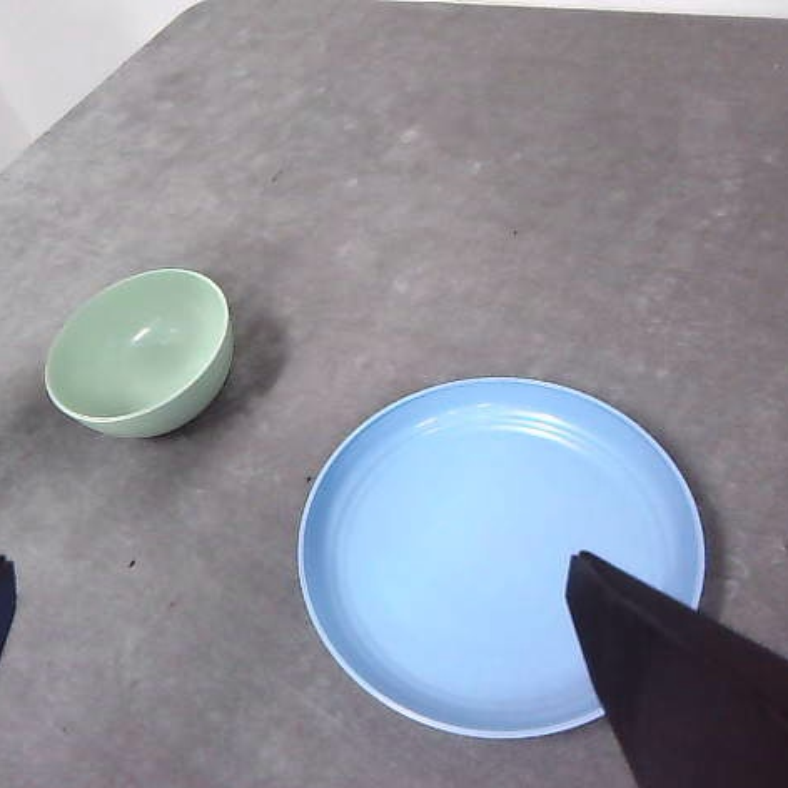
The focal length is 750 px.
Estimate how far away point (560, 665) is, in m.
0.36
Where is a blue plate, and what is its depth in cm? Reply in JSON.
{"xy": [503, 550], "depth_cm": 40.8}
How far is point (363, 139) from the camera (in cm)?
68.5
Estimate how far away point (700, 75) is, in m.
0.60
